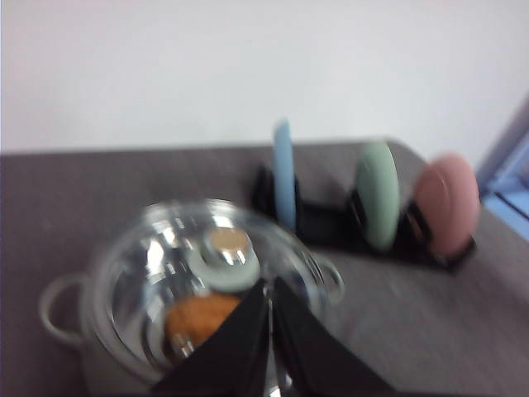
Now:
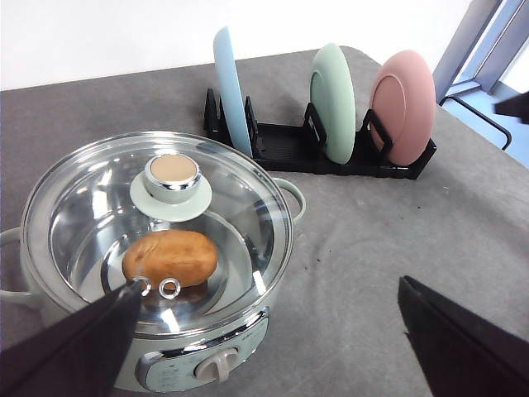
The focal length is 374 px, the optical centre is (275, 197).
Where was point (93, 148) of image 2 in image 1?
[162, 212]
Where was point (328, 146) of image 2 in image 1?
[368, 232]
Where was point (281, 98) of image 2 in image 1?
[326, 180]
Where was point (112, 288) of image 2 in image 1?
[151, 342]
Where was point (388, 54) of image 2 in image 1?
[431, 147]
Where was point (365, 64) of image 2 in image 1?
[410, 157]
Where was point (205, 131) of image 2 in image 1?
[252, 202]
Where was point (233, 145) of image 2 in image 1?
[279, 219]
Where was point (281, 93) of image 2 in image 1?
[326, 175]
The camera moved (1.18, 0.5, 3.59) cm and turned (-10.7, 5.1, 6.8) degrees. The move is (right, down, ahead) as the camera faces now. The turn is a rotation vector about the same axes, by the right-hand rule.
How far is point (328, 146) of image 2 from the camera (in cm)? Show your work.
Match in image 1: (368, 232)
Lens distortion: small
Without the rotation = (368, 232) rotated by (10.7, -5.1, -6.8) degrees = (333, 153)
Parallax in y = 153 - 146 = 7 px, too small to triangulate
Depth by eye ≈ 64.9 cm
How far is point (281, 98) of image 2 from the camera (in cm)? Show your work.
Match in image 1: (326, 180)
Lens distortion: small
Without the rotation = (326, 180) rotated by (10.7, -5.1, -6.8) degrees = (287, 105)
Parallax in y = 105 - 98 = 7 px, too small to triangulate
Depth by eye ≈ 84.4 cm
